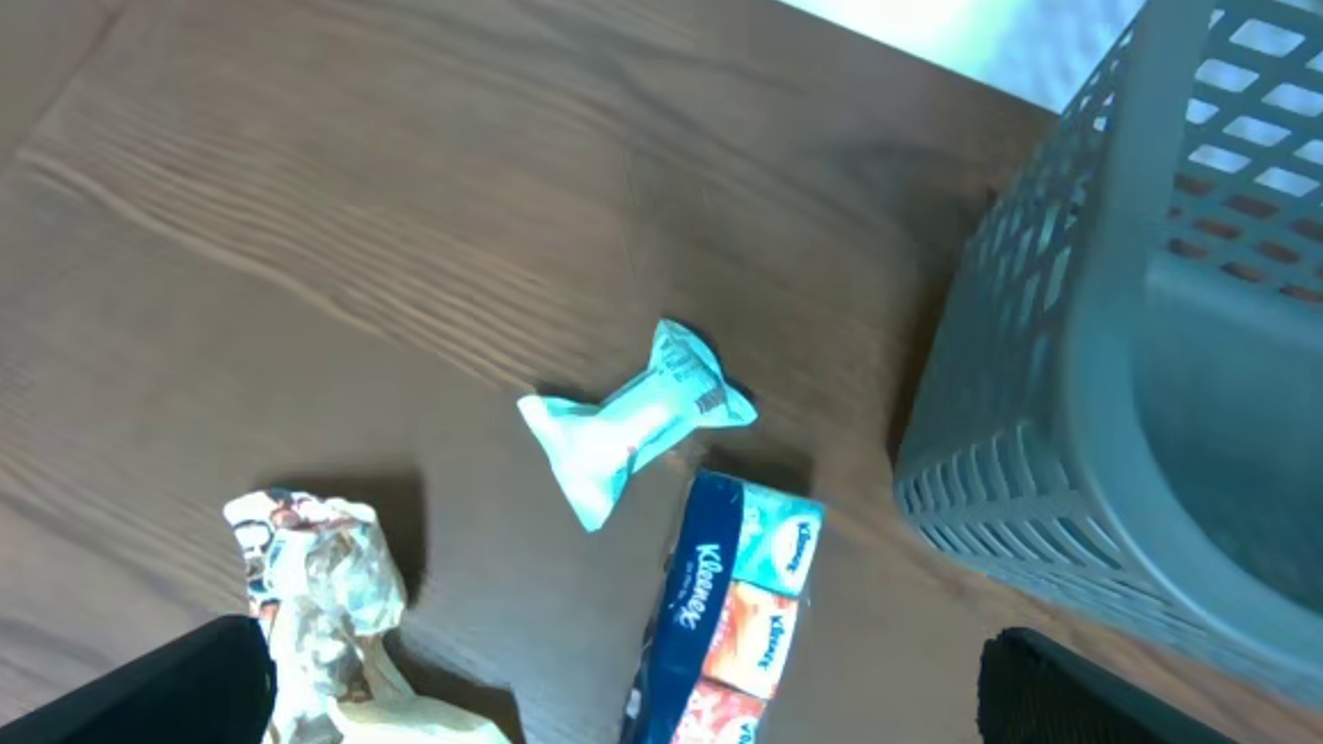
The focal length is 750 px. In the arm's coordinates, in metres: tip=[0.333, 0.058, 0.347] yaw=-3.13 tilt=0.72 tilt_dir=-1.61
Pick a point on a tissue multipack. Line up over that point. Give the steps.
Tissue multipack: at (724, 653)
Spot straight below the gripper: (593, 612)
Offset right in the image ~ 0.067 m
Offset up in the image ~ -0.019 m
Image right, in the arm's axes = (cos(yaw), sin(yaw)) = (cos(-3.13), sin(-3.13)) = (-1.000, -0.012)
Image up, in the arm's axes = (-sin(yaw), cos(yaw)) = (0.012, -1.000)
Move = offset right * image right + offset up * image up = 0.067 * (-1.000, -0.012) + (-0.019) * (0.012, -1.000) = (-0.067, 0.018) m
Target = tip + move = (0.333, 0.058) + (-0.067, 0.018) = (0.266, 0.076) m
Distance to move = sqrt((-0.067)**2 + 0.018**2) = 0.069 m
Already lined up (within 0.02 m)? 0.069 >= 0.02, so no
